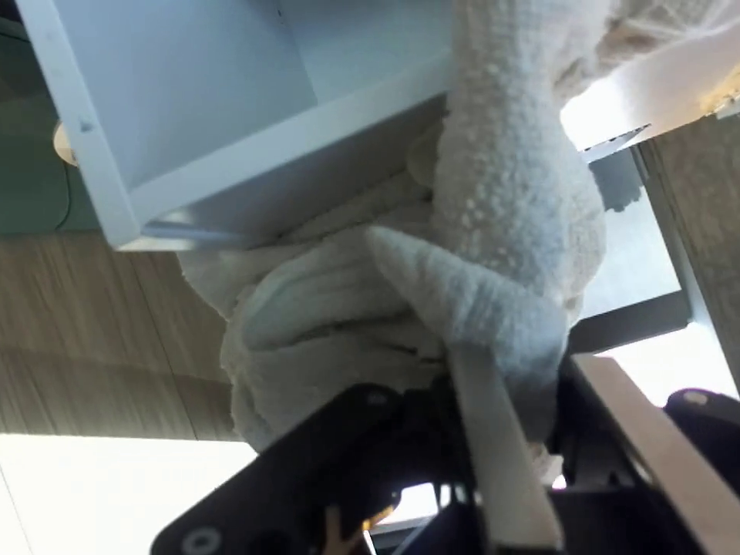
**how far between the spot at pixel (187, 312) and the cabinet at (298, 139)
A rough figure will do.**
10 feet

**Give me the depth of the spot at pixel (111, 401). A rough figure will do.**
8 feet

**Give me the direct distance from the spot at pixel (62, 408) to the spot at pixel (348, 47). A rough figure will do.**
8 feet

**How far would I have to move to get from the spot at pixel (627, 331) to the spot at pixel (387, 64) in a straight line? A rough figure will do.**
10 feet

**Along the viewing direction, how far away is the spot at pixel (187, 312)? A rough figure will do.**
10 feet

